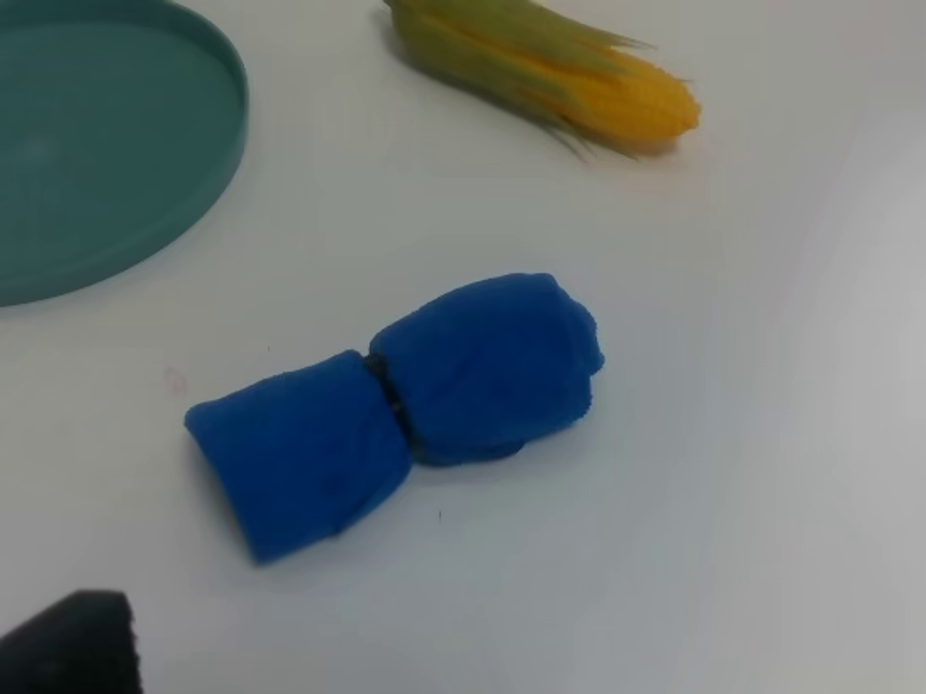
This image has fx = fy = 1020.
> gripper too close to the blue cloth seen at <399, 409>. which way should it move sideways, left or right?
right
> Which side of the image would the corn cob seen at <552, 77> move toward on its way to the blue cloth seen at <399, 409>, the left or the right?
left
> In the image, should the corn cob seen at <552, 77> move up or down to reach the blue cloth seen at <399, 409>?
down
